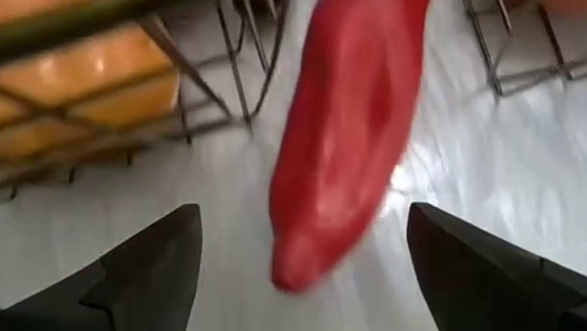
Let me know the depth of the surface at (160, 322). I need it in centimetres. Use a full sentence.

In this image, the depth of the surface at (160, 322) is roughly 7.6 cm.

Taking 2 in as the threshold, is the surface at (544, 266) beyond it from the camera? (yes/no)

Yes

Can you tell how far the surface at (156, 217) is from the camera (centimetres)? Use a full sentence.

Measured from the camera, the surface at (156, 217) is 16.7 cm away.

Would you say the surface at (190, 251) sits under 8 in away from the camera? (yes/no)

Yes

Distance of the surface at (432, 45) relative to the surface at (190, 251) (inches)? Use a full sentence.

The Euclidean distance from the surface at (190, 251) to the surface at (432, 45) measures 5.3 in.

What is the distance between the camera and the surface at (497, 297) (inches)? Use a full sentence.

The camera sees the surface at (497, 297) at a depth of 2.9 in.

